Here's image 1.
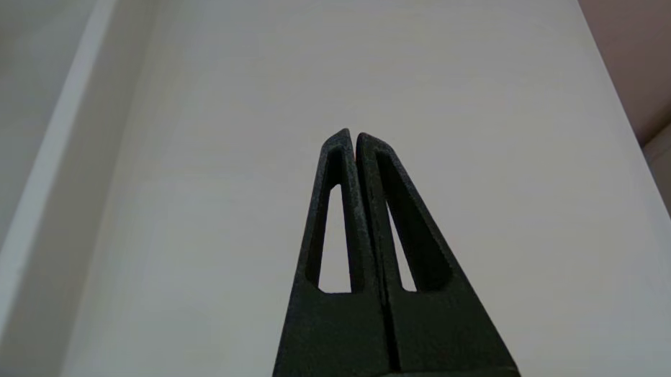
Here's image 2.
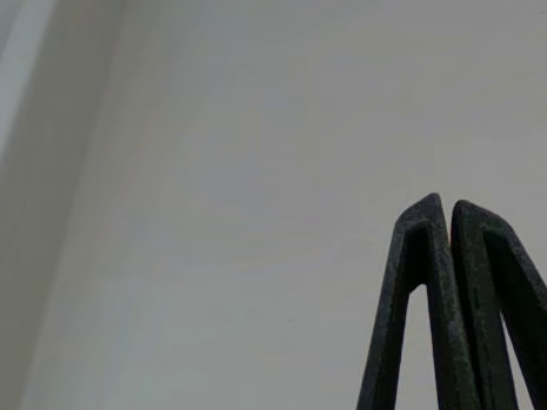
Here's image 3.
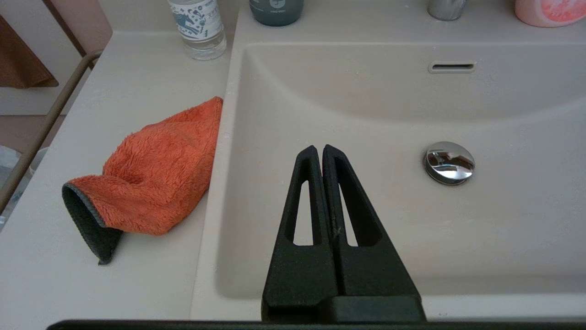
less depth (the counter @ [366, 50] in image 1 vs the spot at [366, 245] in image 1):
spot at [366, 245] in image 1
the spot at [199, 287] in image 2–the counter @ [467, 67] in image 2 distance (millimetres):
179
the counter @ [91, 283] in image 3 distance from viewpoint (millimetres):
318
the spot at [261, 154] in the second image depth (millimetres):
368
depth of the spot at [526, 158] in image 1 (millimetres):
339
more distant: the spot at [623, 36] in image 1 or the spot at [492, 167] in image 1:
spot at [623, 36] in image 1
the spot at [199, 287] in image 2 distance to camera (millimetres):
329
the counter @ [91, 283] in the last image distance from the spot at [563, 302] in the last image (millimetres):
441
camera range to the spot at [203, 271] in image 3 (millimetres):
233
